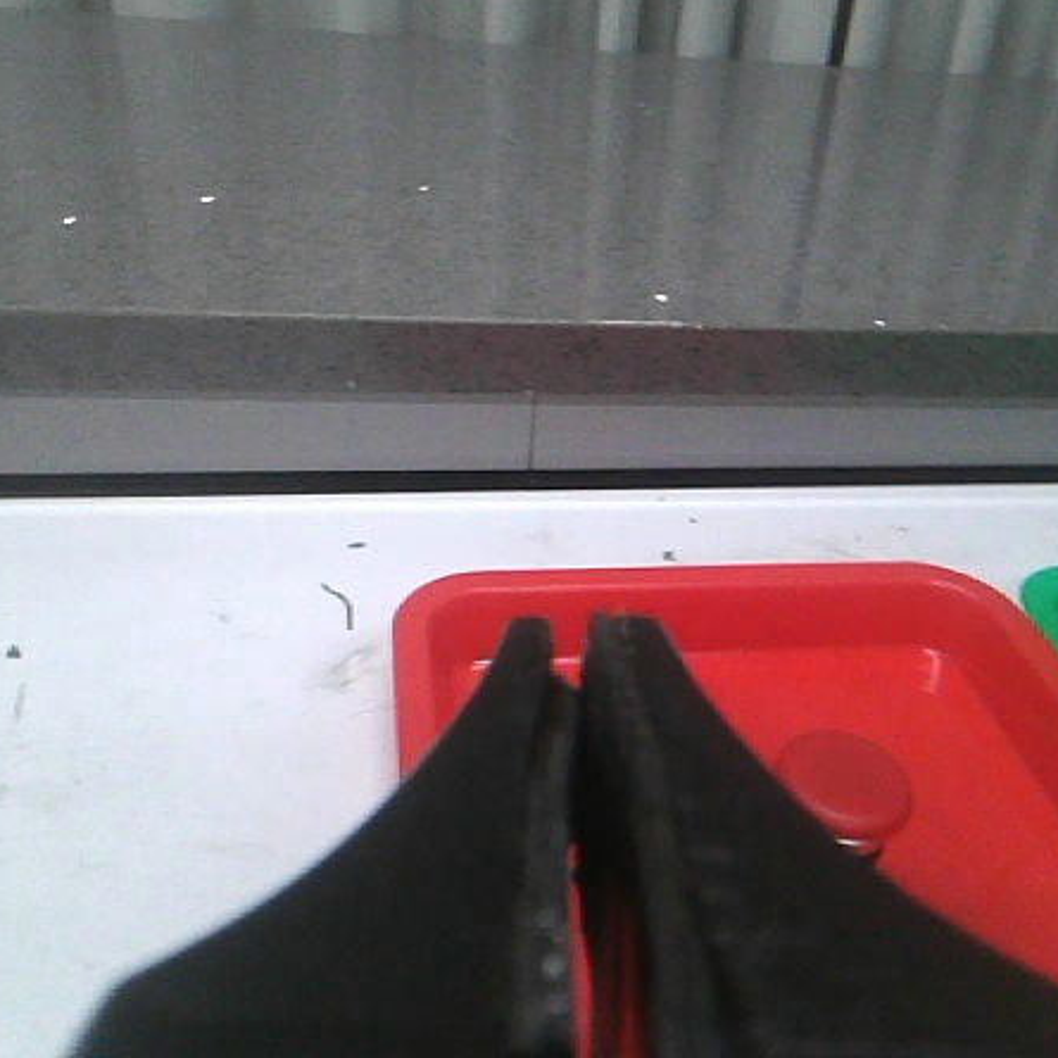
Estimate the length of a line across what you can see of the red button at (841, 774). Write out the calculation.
Actual size ≈ 3.6 cm
Endpoints: (803, 736), (896, 828)
Apparent size = √((896 - 803)² + (828 - 736)²) = 131 px
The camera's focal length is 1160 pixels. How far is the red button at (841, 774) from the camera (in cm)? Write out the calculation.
Depth = focal length × actual size / apparent size = 1160 × 3.6 / 131 = 31.9 cm
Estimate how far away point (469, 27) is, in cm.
117.6
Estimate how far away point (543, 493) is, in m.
0.609
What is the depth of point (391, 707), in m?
0.454
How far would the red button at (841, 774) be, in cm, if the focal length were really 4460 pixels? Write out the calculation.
Depth = focal length × actual size / apparent size = 4460 × 3.6 / 131 = 122.6 cm
